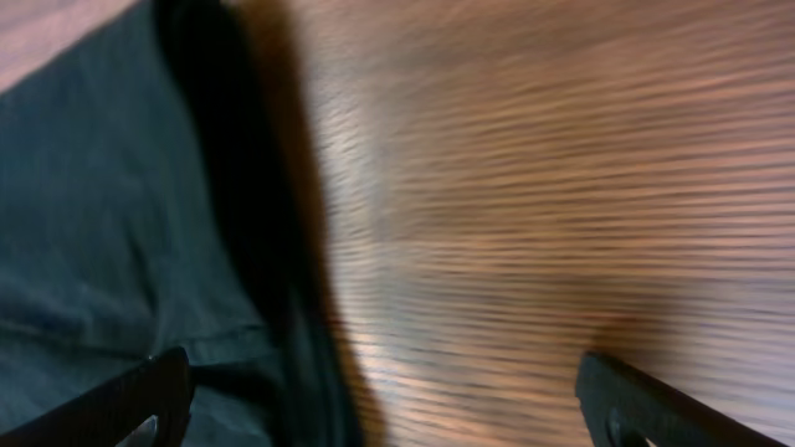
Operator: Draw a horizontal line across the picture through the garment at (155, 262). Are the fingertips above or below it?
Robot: below
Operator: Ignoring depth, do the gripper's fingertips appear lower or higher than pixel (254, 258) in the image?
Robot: lower
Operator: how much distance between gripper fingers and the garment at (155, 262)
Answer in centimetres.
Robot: roughly 10 cm
